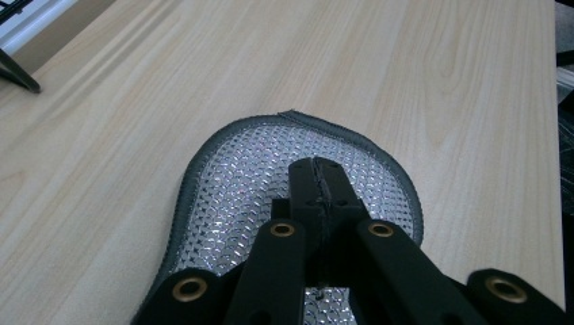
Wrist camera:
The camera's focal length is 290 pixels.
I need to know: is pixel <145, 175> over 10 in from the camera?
No
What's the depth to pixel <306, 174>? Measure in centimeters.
9.7 cm or so.
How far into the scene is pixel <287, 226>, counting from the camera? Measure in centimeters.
7.2 cm from the camera.
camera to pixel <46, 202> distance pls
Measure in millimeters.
Depth: 119 mm.
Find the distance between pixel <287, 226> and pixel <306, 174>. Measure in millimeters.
Looks like 28 mm.
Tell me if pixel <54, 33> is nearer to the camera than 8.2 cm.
No
